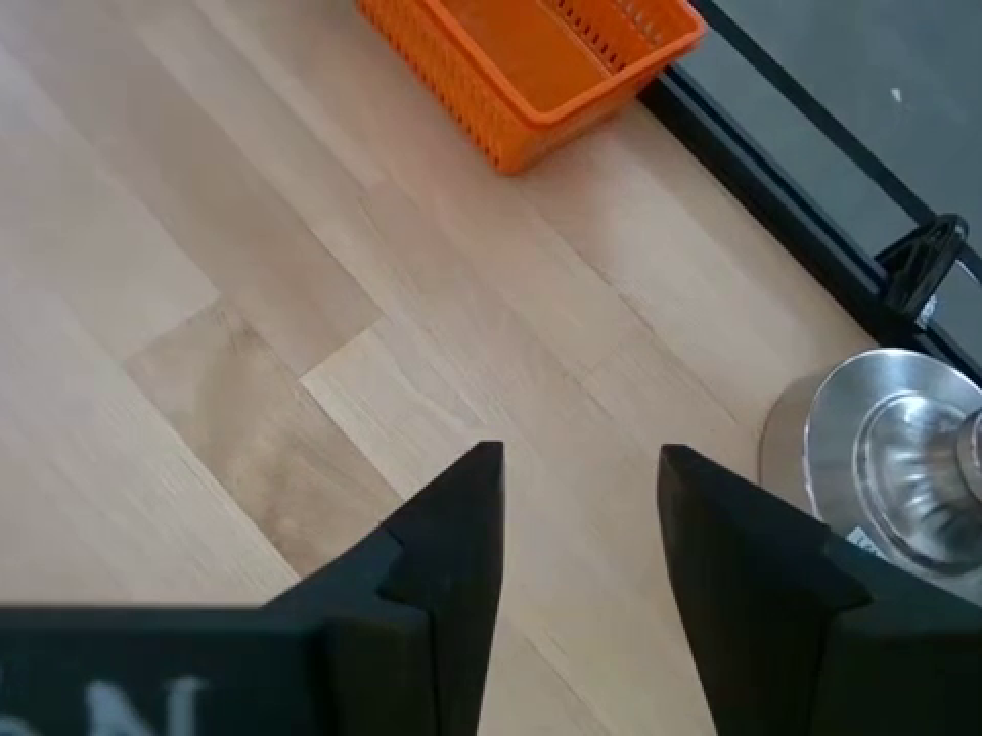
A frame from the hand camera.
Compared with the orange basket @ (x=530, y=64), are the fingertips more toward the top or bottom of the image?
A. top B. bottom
B. bottom
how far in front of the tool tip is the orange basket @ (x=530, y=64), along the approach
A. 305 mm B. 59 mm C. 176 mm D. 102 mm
A. 305 mm
